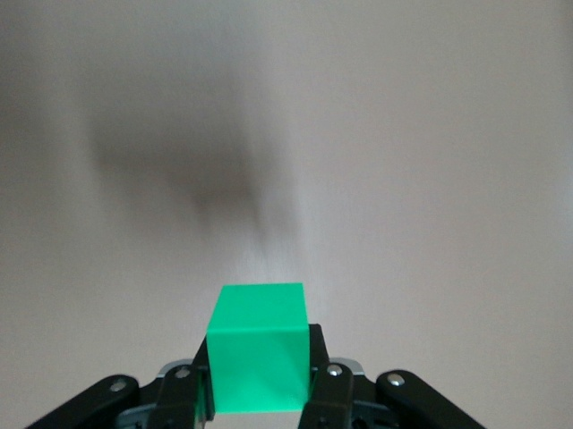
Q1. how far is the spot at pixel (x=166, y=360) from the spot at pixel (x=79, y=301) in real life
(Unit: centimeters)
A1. roughly 8.1 centimeters

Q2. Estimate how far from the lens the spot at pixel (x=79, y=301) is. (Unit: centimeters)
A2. Around 26.3 centimeters.

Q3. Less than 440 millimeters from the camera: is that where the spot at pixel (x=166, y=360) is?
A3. Yes.

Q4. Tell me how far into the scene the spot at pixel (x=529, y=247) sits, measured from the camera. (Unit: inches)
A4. It's 12.2 inches away.

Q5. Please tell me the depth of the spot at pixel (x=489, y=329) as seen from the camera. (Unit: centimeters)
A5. Close to 31.3 centimeters.

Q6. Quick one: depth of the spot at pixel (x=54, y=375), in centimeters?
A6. It's 26.5 centimeters away.

